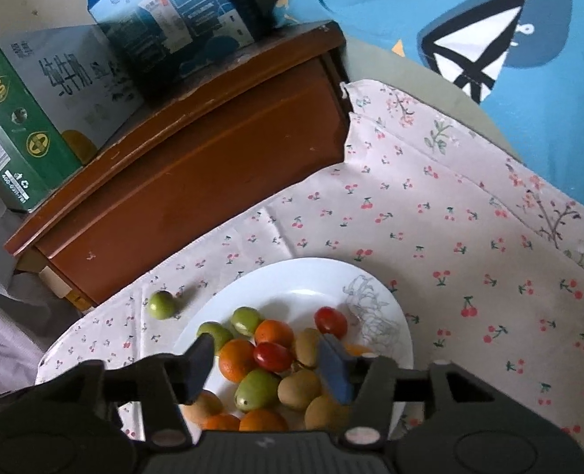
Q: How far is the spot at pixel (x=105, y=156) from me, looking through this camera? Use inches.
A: 11.9 in.
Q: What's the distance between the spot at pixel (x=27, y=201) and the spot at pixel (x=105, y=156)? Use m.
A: 0.127 m.
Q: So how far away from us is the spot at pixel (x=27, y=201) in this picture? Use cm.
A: 30.2 cm.
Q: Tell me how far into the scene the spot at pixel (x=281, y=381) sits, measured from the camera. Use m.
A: 0.206 m.
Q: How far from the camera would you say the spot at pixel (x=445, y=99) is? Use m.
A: 0.205 m.
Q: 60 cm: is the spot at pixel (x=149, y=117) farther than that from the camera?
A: No.
